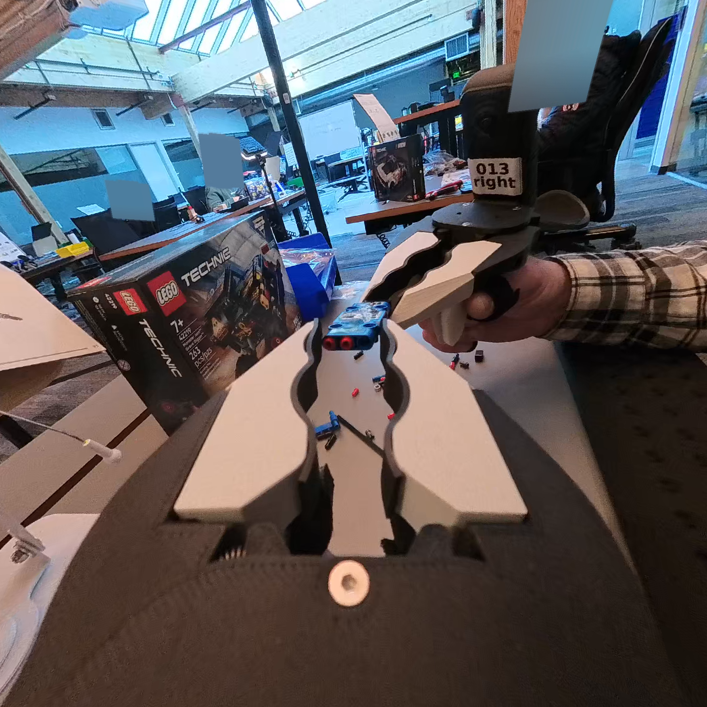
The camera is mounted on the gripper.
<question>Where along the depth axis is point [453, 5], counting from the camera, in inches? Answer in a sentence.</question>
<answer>Point [453, 5] has a depth from the camera of 189.0 inches.</answer>
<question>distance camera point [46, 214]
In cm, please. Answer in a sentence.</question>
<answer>Point [46, 214] lies at roughly 496.0 centimeters from the camera.</answer>
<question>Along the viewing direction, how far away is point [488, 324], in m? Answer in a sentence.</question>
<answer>Measured from the camera, point [488, 324] is 0.272 meters away.</answer>
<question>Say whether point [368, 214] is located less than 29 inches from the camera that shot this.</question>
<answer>No.</answer>
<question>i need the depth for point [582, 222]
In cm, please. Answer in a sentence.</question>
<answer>The z-distance from the camera to point [582, 222] is 43.3 centimeters.</answer>
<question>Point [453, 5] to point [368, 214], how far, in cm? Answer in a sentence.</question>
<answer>Point [453, 5] and point [368, 214] sit about 562.0 centimeters from each other.</answer>
